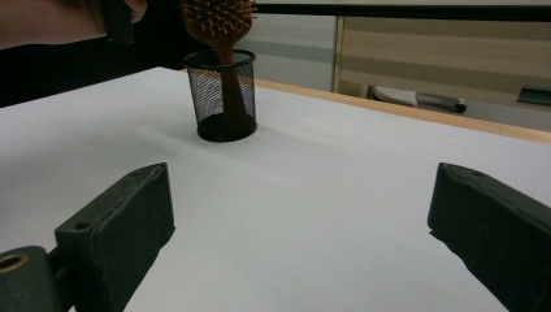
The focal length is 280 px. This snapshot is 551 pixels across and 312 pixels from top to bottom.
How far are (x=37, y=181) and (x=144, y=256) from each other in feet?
1.03

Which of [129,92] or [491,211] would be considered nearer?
[491,211]

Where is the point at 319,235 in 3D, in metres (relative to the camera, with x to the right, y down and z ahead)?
(0.035, 0.064, 0.225)

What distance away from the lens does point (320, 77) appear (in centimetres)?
158.2

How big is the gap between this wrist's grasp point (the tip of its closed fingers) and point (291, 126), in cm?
28.9

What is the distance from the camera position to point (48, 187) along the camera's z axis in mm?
290

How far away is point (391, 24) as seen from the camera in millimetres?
1286

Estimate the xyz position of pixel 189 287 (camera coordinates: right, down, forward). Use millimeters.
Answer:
(-58, 89, 189)

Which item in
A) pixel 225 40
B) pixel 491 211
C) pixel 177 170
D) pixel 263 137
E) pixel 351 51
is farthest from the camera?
pixel 351 51

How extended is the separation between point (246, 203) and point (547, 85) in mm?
1388

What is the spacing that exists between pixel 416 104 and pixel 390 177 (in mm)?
1756

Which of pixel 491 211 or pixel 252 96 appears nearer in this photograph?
pixel 491 211

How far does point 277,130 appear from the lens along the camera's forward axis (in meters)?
0.39

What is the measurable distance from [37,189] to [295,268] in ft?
0.91

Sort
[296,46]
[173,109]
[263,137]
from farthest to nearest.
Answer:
[296,46]
[173,109]
[263,137]

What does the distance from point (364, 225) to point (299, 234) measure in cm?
5.5

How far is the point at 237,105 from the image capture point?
0.34 meters

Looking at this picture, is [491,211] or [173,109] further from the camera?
[173,109]

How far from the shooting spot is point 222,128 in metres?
0.35

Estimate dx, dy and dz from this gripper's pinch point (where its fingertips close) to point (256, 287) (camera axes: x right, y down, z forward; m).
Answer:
(-0.021, 0.082, 0.075)

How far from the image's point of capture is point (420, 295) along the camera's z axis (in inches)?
7.06

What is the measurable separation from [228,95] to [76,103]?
34.6 cm

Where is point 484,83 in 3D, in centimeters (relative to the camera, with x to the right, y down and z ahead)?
(89.1, -30.5, 119.4)

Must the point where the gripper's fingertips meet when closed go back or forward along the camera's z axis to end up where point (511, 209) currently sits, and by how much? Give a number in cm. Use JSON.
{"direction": "back", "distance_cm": 4.6}

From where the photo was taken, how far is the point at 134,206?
0.07 metres

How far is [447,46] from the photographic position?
3.945 ft

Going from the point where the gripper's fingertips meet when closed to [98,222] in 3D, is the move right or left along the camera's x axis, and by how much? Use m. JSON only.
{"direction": "left", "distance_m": 0.046}
